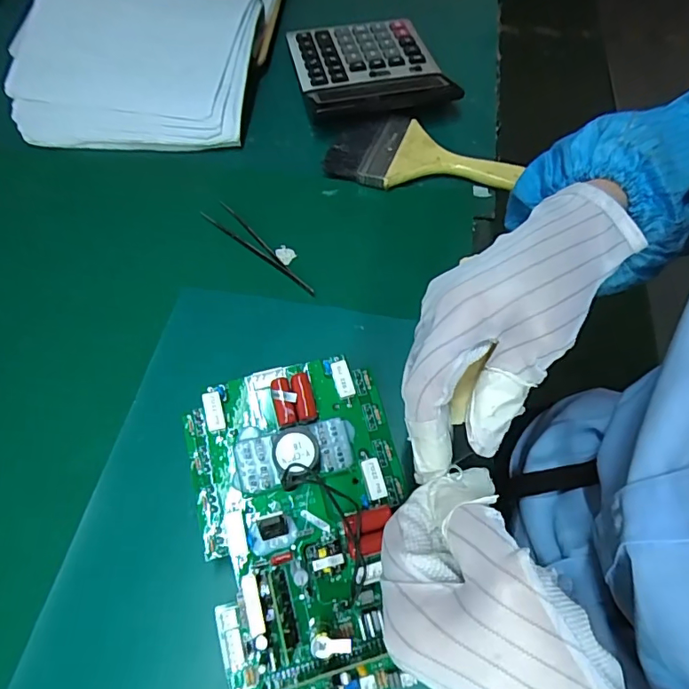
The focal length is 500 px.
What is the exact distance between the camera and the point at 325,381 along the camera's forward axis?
30.5 cm

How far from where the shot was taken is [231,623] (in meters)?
0.258

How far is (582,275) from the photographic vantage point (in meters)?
0.227

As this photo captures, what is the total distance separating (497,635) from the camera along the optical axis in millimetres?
174

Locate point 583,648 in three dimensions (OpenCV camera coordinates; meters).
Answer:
(0.082, 0.104, 0.171)

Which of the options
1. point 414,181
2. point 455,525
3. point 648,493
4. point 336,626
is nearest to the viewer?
point 455,525

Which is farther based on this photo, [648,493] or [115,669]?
[115,669]

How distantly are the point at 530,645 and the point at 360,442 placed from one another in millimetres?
143

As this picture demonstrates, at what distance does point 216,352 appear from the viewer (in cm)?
36.8

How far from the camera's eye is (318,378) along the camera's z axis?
30.6 centimetres

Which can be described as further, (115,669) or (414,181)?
(414,181)

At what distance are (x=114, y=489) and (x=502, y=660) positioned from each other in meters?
0.244

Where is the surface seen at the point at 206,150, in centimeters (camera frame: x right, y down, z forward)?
(-13.3, -18.7, 48.0)

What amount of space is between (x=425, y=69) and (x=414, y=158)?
133 millimetres

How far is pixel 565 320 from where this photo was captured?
8.70 inches

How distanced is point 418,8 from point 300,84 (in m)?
0.327

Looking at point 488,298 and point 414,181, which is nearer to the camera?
point 488,298

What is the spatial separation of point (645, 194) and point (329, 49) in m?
0.403

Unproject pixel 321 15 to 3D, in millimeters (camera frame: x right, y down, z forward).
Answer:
(-33, -478, 725)

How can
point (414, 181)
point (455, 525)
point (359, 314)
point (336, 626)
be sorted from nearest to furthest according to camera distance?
point (455, 525) < point (336, 626) < point (359, 314) < point (414, 181)

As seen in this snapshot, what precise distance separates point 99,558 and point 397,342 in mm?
237

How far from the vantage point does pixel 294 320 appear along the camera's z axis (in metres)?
0.386

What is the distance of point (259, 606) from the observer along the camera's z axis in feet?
0.810
